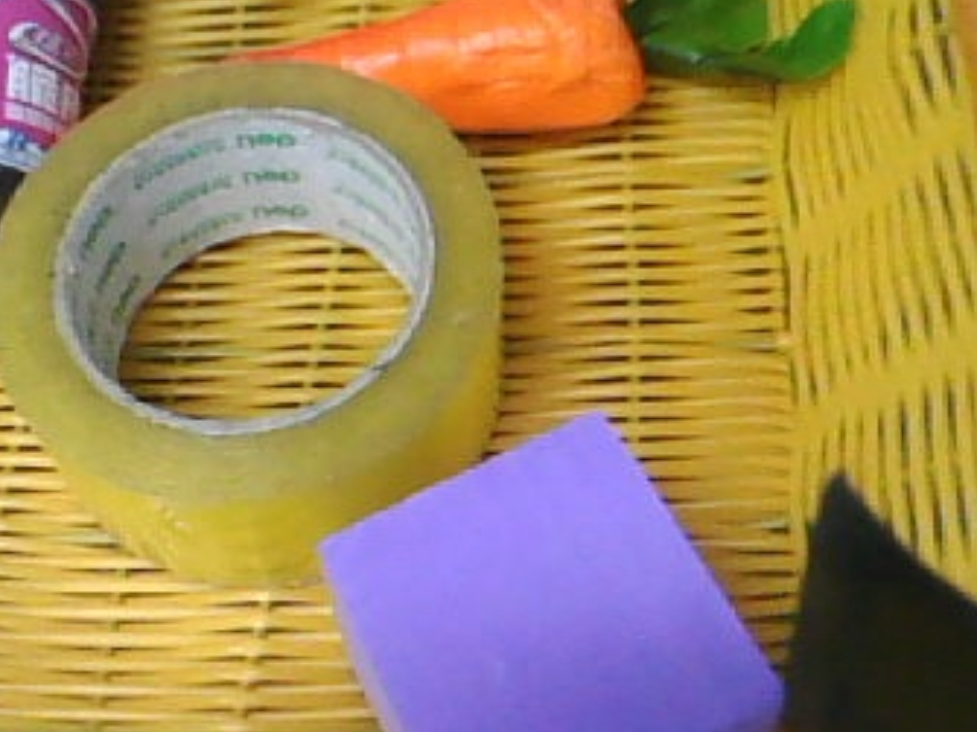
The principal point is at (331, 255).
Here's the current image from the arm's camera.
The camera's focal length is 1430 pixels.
**Question:** From the spot where the gripper fingertips meet, where is the yellow tape? I want three numbers in millimetres, along the camera axes x right, y down, z forward.
**Answer:** [-33, -54, 215]

